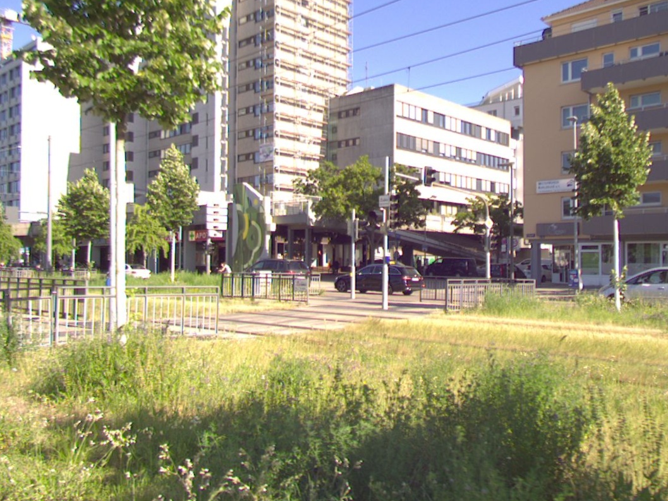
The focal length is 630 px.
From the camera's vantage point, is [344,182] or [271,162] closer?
[344,182]

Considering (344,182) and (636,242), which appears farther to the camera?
(344,182)

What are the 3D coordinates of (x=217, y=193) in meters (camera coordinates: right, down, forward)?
(-14.11, -6.74, 77.44)

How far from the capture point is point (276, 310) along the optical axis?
1930cm

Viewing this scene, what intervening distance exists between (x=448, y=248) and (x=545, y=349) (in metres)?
55.6

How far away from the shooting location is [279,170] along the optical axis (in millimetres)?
73467

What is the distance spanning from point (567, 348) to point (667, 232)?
27645 mm

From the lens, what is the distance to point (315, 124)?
77.3m

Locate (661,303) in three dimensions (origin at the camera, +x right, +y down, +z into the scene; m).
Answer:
(8.48, 1.34, 15.83)

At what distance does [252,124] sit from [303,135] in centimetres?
631

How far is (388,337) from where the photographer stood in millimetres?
11720

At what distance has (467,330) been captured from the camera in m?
12.1

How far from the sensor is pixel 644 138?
1658 cm

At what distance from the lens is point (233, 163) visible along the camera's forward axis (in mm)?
79138

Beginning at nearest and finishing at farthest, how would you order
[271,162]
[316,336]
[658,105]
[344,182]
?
[316,336] < [658,105] < [344,182] < [271,162]

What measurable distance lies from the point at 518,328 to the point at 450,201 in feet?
217

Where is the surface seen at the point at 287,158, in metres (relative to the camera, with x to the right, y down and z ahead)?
(-5.32, -10.46, 74.39)

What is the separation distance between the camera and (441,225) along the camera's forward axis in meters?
72.6

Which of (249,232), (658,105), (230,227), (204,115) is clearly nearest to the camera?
(658,105)

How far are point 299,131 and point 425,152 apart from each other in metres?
15.4

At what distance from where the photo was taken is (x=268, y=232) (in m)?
54.0

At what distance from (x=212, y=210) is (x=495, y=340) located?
4106 cm

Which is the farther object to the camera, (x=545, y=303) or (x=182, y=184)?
(x=182, y=184)
